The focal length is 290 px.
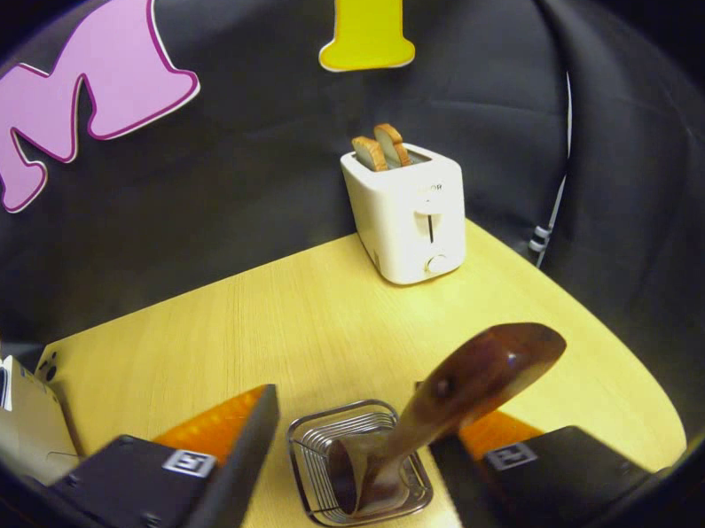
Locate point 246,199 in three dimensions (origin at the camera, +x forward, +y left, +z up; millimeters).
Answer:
(393, 155, 110)

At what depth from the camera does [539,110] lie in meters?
0.365

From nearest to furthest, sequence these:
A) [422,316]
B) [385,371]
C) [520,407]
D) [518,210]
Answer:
1. [520,407]
2. [385,371]
3. [422,316]
4. [518,210]

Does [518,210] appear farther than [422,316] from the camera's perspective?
Yes

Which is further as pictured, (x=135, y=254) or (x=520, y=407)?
(x=135, y=254)

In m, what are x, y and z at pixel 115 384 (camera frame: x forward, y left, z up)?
(0.297, 0.377, -0.219)

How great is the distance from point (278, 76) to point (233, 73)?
58 millimetres

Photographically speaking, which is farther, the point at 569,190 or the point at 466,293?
the point at 569,190

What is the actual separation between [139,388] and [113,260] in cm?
23.6

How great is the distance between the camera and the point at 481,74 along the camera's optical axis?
0.341 metres

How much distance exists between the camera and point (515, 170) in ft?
1.507

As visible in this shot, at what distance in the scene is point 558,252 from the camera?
50.4 cm

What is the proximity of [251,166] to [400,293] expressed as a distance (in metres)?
0.286

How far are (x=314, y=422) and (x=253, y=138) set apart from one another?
15.30 inches

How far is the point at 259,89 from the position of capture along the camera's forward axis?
28.3cm

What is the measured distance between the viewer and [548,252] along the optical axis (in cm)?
53.9

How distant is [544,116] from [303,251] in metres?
0.550

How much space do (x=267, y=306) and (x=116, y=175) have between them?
31.0 cm

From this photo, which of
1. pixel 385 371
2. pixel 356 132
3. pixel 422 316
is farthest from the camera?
pixel 356 132

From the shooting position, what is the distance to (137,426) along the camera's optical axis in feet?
0.773

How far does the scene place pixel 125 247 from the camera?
1.119ft

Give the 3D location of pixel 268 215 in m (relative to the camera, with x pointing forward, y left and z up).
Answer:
(0.426, 0.131, 0.087)

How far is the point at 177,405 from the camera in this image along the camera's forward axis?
26.9cm
